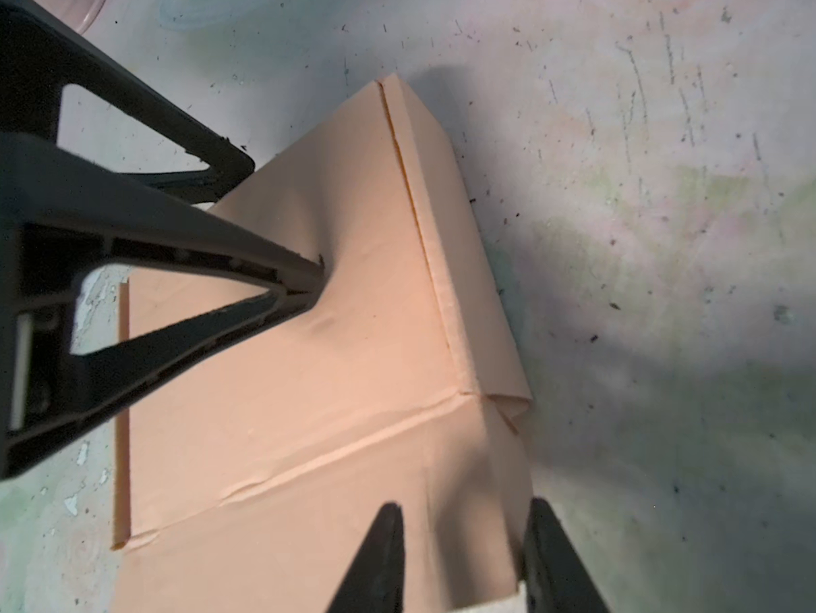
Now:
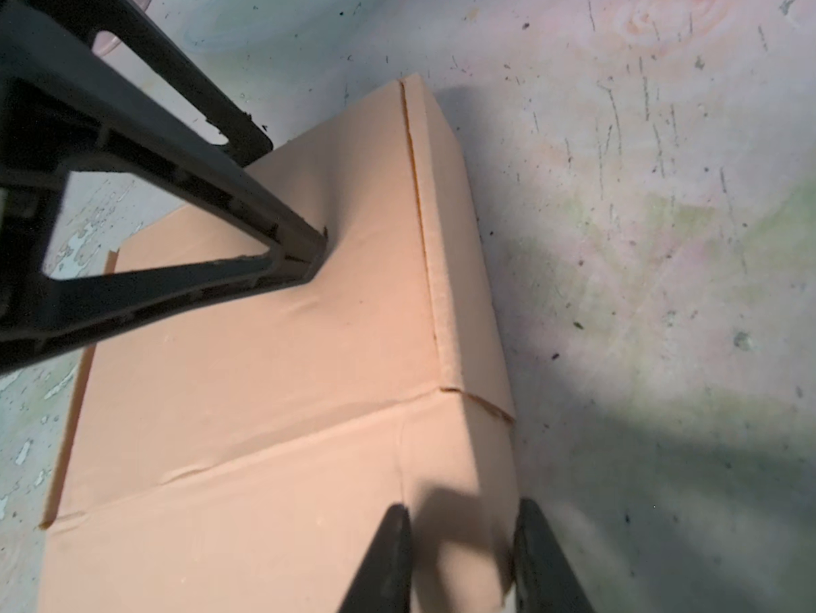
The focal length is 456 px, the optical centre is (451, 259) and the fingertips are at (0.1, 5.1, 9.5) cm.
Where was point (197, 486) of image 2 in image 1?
[254, 499]
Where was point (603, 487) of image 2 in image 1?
[651, 461]
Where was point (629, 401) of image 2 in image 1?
[671, 378]
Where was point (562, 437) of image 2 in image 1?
[607, 415]
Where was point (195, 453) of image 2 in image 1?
[247, 468]
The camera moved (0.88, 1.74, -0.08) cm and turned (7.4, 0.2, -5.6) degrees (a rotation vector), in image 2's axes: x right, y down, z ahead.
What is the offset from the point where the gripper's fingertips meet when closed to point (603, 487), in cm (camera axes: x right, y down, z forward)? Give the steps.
In image 1: (651, 461)
Lens distortion: small
With the camera's turn undone = (651, 461) rotated by (-7.4, -0.2, 5.6) degrees = (638, 556)
Parallax in y = 556 - 487 = 69 px
Pixels from centre = 556 - 259 = 297 px
Depth = (focal length * move down - pixels from centre * move ahead) / parallax = (456 * 1.74 - 297 * (-0.08)) / 69 = (793.44 - (-23.76)) / 69 = 817.2 / 69 = 11.8 cm
Right of the camera: about 3.9 cm
Down from the camera: about 5.5 cm
Offset = (right, down, depth) - fingertips = (3.9, 5.5, 11.8) - (0.1, 5.1, 9.5) = (3.8, 0.4, 2.3) cm
Between the fingers? no
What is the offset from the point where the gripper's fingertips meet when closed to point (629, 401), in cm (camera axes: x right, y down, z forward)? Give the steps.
In image 1: (671, 378)
Lens distortion: small
With the camera's turn undone = (671, 378) rotated by (-7.4, -0.2, 5.6) degrees = (663, 465)
Parallax in y = 465 - 401 = 64 px
Pixels from centre = 465 - 259 = 206 px
Depth = (focal length * move down - pixels from centre * move ahead) / parallax = (456 * 1.74 - 206 * (-0.08)) / 64 = (793.44 - (-16.48)) / 64 = 809.92 / 64 = 12.7 cm
Right of the camera: about 5.0 cm
Down from the camera: about 3.7 cm
Offset = (right, down, depth) - fingertips = (5.0, 3.7, 12.7) - (0.1, 5.1, 9.5) = (4.9, -1.4, 3.2) cm
Between the fingers? no
